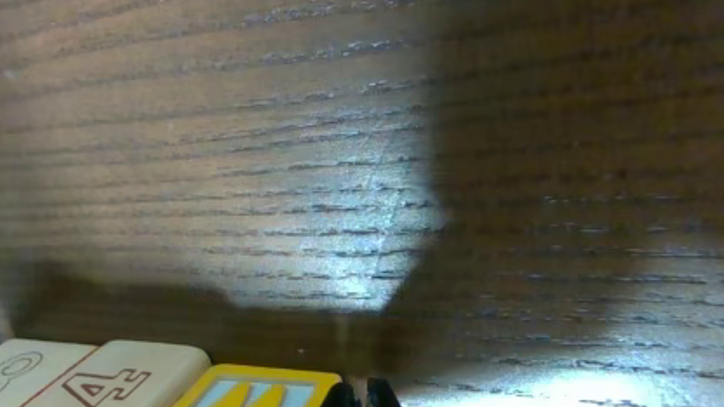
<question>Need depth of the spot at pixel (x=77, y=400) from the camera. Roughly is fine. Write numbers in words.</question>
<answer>one hundred two millimetres</answer>
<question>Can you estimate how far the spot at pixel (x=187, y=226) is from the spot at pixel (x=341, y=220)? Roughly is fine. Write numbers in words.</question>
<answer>thirty-three millimetres</answer>
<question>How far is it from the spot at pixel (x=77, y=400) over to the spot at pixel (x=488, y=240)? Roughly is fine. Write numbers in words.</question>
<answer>eighty millimetres</answer>
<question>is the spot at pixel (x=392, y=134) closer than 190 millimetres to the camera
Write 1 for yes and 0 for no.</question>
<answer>1</answer>
